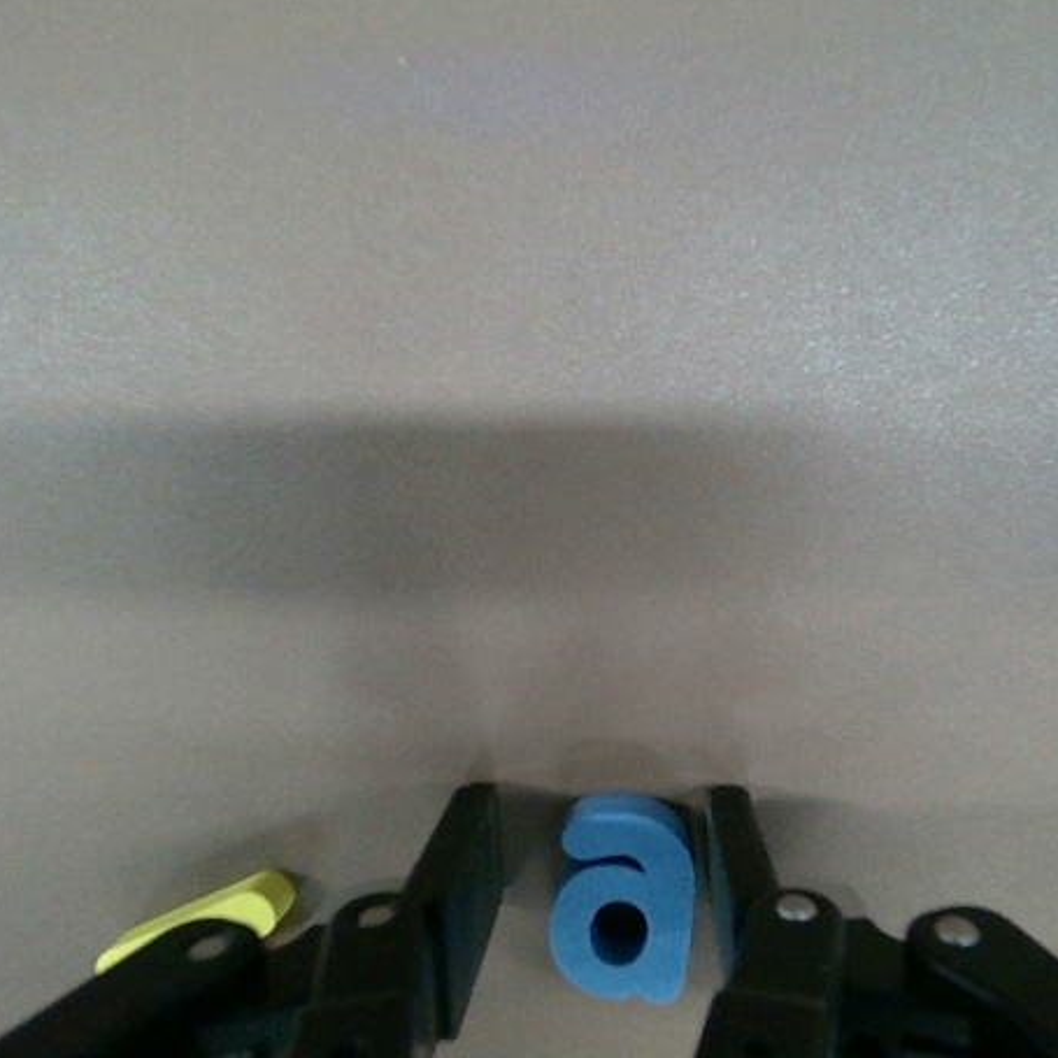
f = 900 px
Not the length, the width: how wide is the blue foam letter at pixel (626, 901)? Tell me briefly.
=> Around 22 mm, I'd say.
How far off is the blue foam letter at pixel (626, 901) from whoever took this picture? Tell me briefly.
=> It's roughly 148 mm from the lens.
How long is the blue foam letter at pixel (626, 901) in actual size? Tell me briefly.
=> It comes to about 34 mm.
